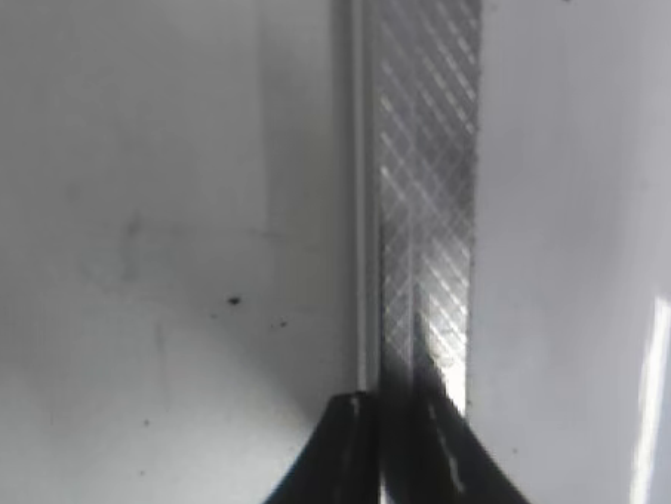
- Where in the image can you see the hatched metal strip? It may not be in the frame, in which case answer "n/a".
= column 425, row 147
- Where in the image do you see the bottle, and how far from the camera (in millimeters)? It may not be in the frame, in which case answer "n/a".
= n/a
